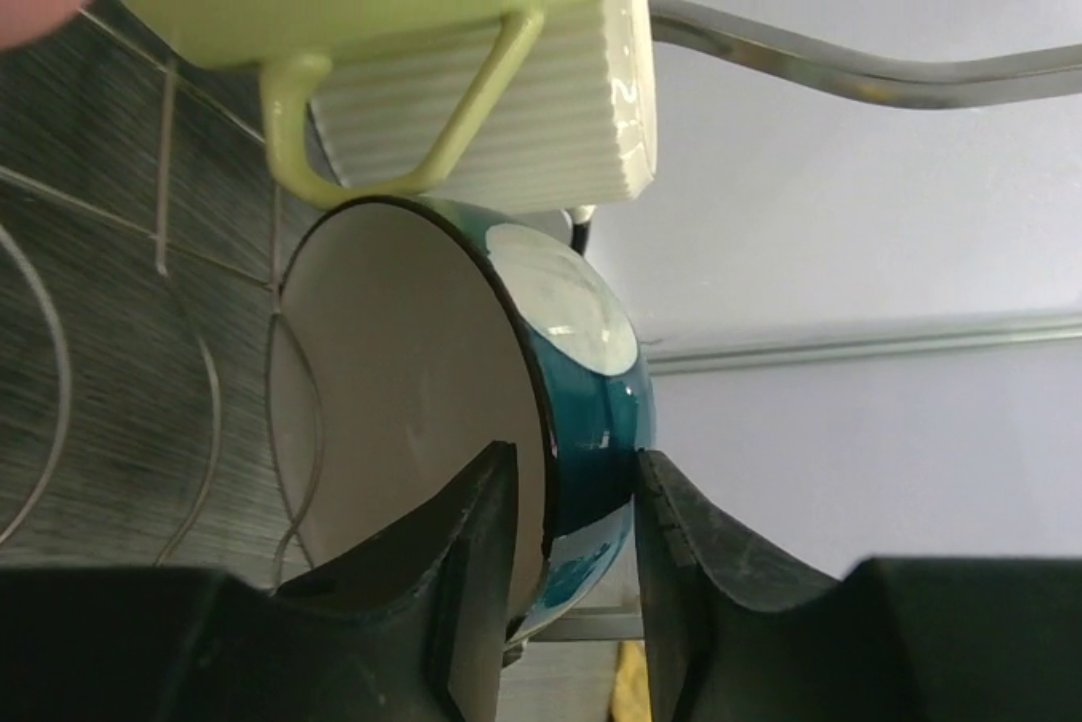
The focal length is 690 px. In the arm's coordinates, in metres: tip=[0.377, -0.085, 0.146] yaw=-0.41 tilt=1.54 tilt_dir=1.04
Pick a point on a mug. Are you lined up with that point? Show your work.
Mug: pixel (455, 345)
Going straight down, the gripper lands at: (92, 525)
Offset right in the picture ≈ -0.022 m (measured in the arm's xy plane; from this camera angle, the point appears right of the landing spot)
Offset up in the picture ≈ 0.022 m
Picture right, in the arm's axes = (cos(yaw), sin(yaw)) = (cos(-0.41), sin(-0.41)) = (0.917, -0.399)
Picture up, in the arm's axes = (-sin(yaw), cos(yaw)) = (0.399, 0.917)
Move = offset right × picture right + offset up × picture up = -0.022 × (0.917, -0.399) + 0.022 × (0.399, 0.917) = (-0.011, 0.029) m
Target = tip + move = (0.377, -0.085) + (-0.011, 0.029) = (0.366, -0.056) m
Length of the move = √((-0.011)² + 0.029²) = 0.031 m
Lined up (within 0.02 m)? 0.031 ≥ 0.02, so no
